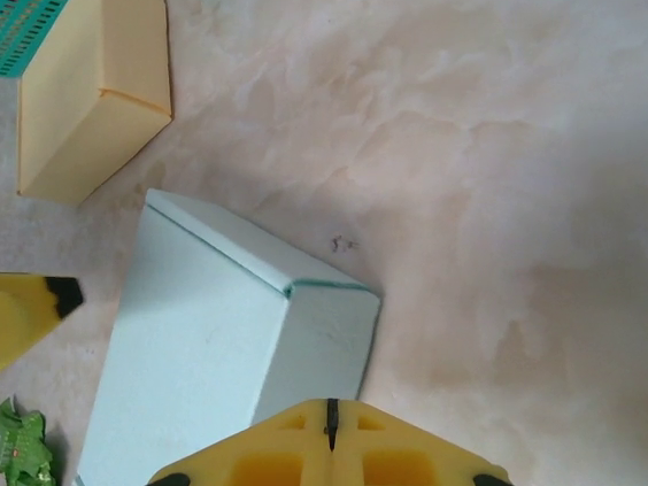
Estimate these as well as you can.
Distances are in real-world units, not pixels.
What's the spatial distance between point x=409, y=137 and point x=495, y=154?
roughly 0.034 metres
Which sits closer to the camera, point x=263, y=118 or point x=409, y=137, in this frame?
point x=409, y=137
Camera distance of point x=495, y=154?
roughly 0.142 metres
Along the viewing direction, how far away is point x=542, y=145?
roughly 0.133 metres
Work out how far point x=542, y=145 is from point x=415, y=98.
roughly 0.051 metres
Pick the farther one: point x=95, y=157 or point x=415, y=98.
point x=95, y=157
